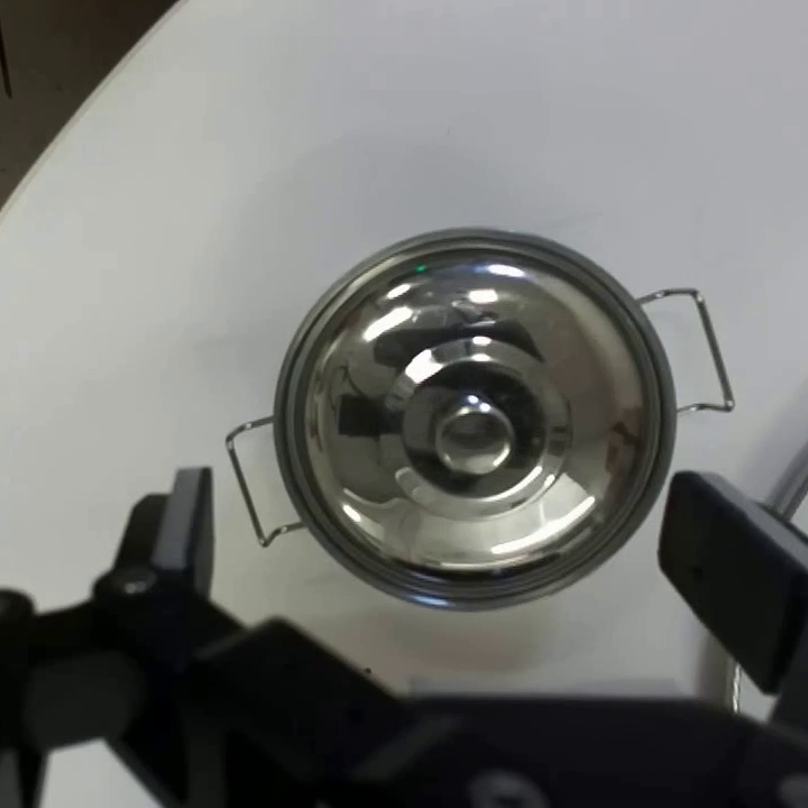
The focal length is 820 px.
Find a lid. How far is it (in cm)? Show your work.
Location: (476, 394)
Edges: (278, 397), (670, 441)
Apparent size = √((670 - 278)² + (441 - 397)²) = 394 px
Real size ≈ 9.6 cm
Distance from the camera = focal length × real size / apparent size = 820 × 9.6 / 394 = 20.0 cm
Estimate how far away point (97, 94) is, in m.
0.25
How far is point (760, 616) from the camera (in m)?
0.13
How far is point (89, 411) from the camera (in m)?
0.27
